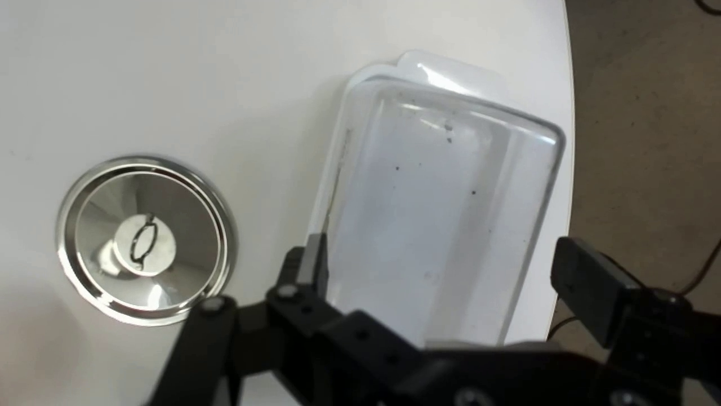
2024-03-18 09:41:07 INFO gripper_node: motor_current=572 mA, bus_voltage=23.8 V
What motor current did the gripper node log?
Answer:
The gripper node logged a motor current of 572 mA.
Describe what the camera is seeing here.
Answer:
A black gripper is over a white table holding a clear rectangular container and a round shiny metal lid with a knob, with brownish floor and a dark cable visible at the right.
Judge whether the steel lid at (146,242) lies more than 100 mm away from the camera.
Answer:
yes
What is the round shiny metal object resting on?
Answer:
The white table
